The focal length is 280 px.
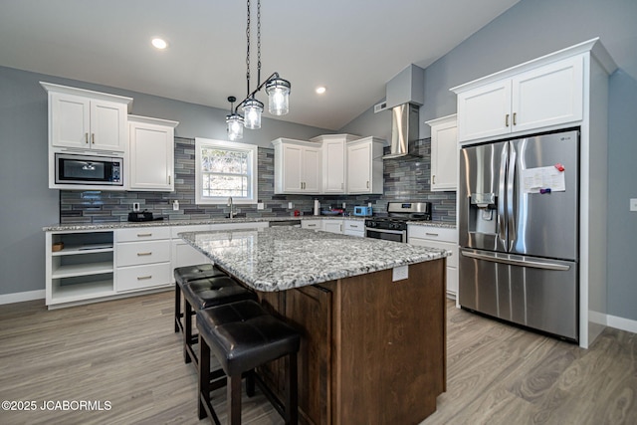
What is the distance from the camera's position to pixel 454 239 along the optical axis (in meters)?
3.21

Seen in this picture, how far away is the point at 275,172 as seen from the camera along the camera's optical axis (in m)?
5.07

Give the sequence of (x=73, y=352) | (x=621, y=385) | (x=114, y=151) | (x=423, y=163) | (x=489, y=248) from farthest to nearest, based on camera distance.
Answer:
(x=423, y=163) → (x=114, y=151) → (x=489, y=248) → (x=73, y=352) → (x=621, y=385)

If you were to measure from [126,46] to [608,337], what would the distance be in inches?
216

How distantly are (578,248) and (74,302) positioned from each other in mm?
4978

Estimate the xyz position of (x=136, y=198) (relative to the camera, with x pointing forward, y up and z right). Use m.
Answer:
(3.89, 0.19, -2.51)

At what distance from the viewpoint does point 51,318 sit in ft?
9.32

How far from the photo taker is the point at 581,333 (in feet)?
7.49

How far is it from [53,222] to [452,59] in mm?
5567

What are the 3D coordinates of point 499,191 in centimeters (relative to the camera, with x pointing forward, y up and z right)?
(267, 20, 172)

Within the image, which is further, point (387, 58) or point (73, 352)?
point (387, 58)

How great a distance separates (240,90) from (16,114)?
8.43 ft

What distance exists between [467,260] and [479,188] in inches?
29.6

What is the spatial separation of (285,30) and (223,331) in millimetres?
3257

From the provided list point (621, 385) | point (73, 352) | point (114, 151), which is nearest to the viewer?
point (621, 385)

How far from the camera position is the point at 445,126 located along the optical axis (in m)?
3.69

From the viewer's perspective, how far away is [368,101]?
16.4 ft

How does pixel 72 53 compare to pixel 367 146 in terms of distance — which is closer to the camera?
pixel 72 53

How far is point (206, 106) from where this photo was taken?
4395 mm

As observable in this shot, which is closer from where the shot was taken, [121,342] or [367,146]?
[121,342]

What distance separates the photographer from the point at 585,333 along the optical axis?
2.27 m

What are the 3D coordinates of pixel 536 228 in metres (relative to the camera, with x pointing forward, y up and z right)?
(2.46, -0.14, 1.91)

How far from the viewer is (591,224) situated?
2344 mm
